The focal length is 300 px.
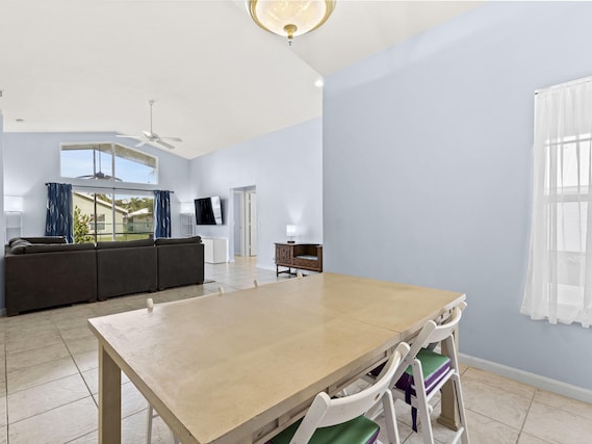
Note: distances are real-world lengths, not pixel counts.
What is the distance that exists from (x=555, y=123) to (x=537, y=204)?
544mm

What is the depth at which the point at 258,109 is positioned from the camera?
5835mm

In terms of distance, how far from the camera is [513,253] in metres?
2.26

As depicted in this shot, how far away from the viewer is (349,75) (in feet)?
10.6

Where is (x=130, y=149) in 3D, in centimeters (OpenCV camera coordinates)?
(-510, -224, 893)

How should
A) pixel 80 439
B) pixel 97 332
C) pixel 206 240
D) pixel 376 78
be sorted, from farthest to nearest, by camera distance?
pixel 206 240 → pixel 376 78 → pixel 80 439 → pixel 97 332

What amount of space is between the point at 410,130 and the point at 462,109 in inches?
17.2

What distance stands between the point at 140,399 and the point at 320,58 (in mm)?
3448

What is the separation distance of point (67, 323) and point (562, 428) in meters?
4.34

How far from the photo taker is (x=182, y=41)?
12.4 feet

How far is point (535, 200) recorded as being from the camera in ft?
6.97

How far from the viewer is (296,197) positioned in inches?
259

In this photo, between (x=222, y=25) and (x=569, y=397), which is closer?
(x=569, y=397)

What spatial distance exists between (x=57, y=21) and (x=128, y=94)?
2.22 metres

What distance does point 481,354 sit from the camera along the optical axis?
2393 millimetres

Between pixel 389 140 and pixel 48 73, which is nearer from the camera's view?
pixel 389 140

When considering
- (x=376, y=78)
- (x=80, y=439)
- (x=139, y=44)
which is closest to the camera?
(x=80, y=439)

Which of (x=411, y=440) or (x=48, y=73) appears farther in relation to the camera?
(x=48, y=73)

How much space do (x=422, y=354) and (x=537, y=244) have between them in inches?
49.9

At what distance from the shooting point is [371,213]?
307 centimetres

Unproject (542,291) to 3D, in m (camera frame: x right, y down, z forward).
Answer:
(1.68, 0.48, 2.09)

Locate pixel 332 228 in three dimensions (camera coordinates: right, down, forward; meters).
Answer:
(0.42, 0.07, 3.46)

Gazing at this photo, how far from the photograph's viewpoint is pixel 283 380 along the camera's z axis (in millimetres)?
787
